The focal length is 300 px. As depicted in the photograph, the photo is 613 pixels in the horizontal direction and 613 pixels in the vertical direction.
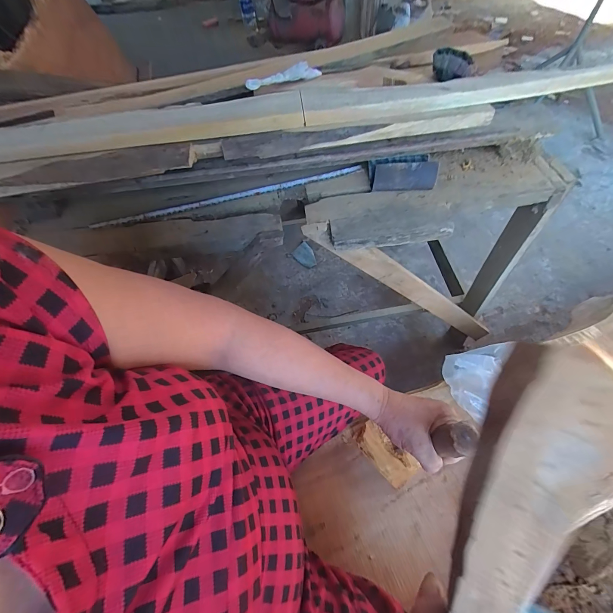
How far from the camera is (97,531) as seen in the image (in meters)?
0.152

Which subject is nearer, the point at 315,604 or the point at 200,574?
the point at 200,574

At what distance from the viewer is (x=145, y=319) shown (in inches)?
8.68

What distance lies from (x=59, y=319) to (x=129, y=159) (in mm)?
383

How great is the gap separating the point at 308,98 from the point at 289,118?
0.159ft

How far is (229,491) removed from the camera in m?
0.230

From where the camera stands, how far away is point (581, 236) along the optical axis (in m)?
1.274

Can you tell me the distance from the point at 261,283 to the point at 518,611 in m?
1.122

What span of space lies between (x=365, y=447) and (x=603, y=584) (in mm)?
361

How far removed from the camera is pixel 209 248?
49.9cm

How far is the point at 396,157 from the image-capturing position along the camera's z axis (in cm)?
50.9

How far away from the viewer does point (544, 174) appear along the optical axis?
0.519 m

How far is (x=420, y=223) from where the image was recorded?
1.578 ft

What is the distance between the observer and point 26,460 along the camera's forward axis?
13.0 centimetres

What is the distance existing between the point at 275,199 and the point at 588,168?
1.931 m

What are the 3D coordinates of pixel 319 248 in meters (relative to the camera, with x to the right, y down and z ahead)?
(0.056, -0.257, 1.336)

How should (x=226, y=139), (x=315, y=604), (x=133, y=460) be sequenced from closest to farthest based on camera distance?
1. (x=133, y=460)
2. (x=315, y=604)
3. (x=226, y=139)

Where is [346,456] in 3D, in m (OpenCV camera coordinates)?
(0.069, 0.261, 0.527)

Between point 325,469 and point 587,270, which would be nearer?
point 325,469

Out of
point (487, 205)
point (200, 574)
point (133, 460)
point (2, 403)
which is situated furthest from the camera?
point (487, 205)

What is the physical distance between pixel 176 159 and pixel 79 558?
45.4 cm

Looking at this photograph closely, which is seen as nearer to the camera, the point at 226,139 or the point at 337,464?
the point at 226,139

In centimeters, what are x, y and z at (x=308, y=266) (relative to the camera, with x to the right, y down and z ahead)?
(0.6, -17.0, 128.1)
